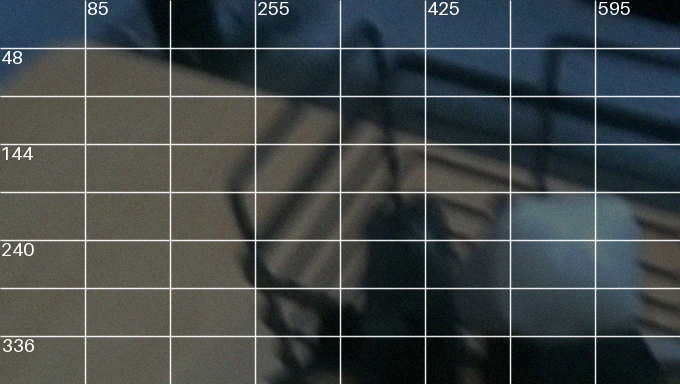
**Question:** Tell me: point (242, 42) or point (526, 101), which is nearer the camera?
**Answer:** point (526, 101)

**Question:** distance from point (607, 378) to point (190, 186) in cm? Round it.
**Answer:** 33 centimeters

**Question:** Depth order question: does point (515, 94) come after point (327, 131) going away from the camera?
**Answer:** no

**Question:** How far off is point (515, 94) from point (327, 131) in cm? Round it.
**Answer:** 20 centimeters

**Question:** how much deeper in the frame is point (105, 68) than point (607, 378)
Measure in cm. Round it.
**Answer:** 38 centimeters

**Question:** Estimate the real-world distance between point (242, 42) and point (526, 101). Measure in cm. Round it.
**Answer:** 137 centimeters

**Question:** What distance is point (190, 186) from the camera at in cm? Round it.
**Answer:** 38 centimeters

